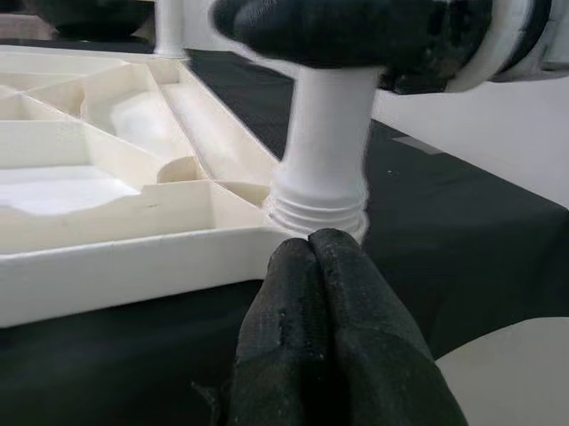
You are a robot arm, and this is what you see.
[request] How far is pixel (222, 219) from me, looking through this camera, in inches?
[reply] Around 8.1 in
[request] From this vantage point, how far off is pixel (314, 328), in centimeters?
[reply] Around 6.1 cm
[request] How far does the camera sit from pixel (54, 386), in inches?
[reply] Around 5.8 in
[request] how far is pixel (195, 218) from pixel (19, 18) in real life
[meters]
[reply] Around 1.219 m
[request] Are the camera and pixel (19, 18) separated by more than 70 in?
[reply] Nope
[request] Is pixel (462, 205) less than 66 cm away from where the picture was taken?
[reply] Yep
